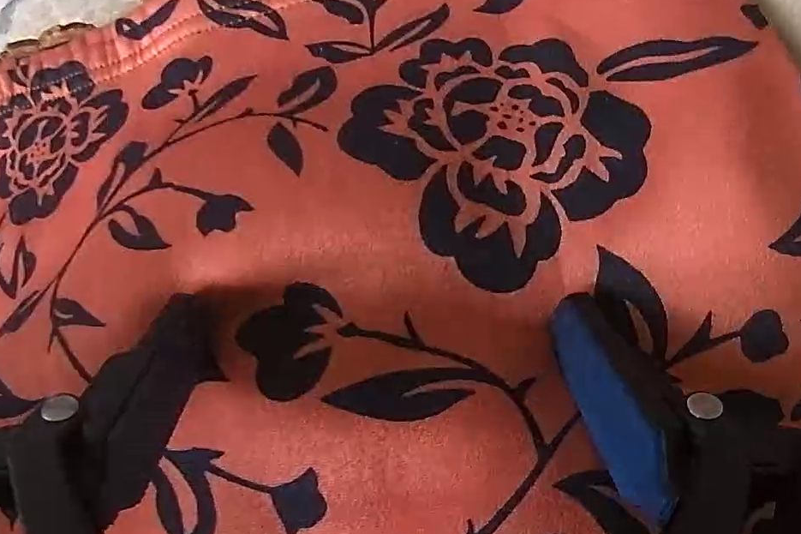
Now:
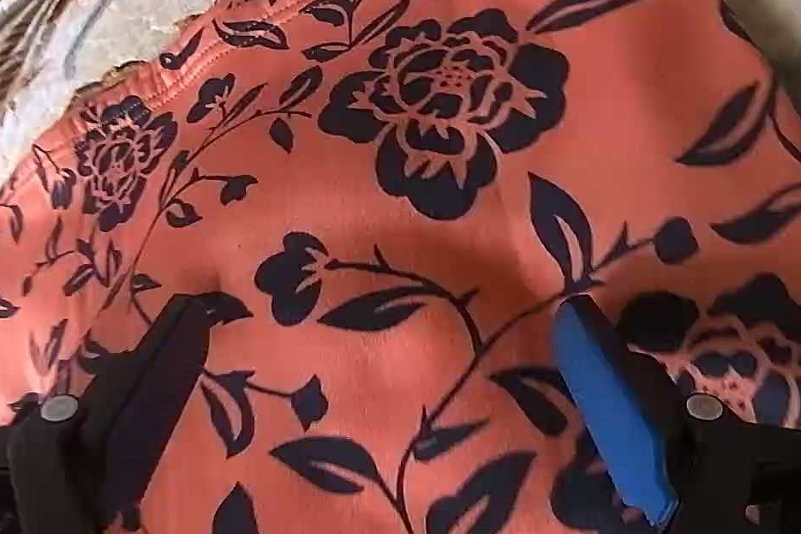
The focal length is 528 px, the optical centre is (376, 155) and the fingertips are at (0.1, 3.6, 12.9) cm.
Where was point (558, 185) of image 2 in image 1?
[631, 263]
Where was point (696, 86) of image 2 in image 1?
[785, 166]
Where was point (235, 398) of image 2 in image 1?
[191, 483]
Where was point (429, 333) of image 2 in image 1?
[476, 428]
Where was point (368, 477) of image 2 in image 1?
out of view
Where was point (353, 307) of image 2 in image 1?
[373, 387]
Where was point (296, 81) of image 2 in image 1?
[300, 80]
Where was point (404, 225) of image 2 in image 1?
[446, 292]
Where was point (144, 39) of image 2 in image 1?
[96, 3]
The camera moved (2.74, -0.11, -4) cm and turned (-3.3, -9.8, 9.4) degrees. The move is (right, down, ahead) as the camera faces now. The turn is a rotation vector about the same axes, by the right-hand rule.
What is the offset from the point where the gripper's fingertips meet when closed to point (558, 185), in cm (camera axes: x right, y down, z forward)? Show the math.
In image 1: (631, 263)
Lens distortion: too large to triangulate
Depth ≈ 12.8 cm
Right of the camera ≈ 4.6 cm
Down from the camera ≈ 0.8 cm
From the fingertips = (right, down, depth) - fingertips = (4.6, 0.8, 12.8) - (0.1, 3.6, 12.9) = (4.5, -2.8, -0.1) cm
Would closing now pinch that exact spot? no
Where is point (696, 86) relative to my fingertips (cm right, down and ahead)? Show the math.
In image 1: (785, 166)
Lens distortion: too large to triangulate
Depth ≈ 11.9 cm
Right of the camera ≈ 8.4 cm
Down from the camera ≈ -1.8 cm
From the fingertips = (right, down, depth) - fingertips = (8.4, -1.8, 11.9) - (0.1, 3.6, 12.9) = (8.3, -5.4, -1.0) cm
Would closing now pinch that exact spot? no
